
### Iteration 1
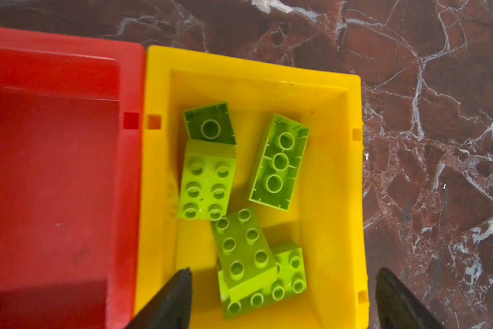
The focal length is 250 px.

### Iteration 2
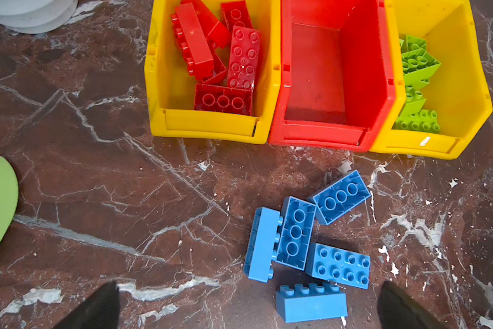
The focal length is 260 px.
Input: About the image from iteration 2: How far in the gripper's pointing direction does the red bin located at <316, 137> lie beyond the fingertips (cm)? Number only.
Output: 20.0
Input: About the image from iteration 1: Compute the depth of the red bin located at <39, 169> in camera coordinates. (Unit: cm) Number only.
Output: 16.5
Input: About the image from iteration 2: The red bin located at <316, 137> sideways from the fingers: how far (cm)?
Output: right by 7.9
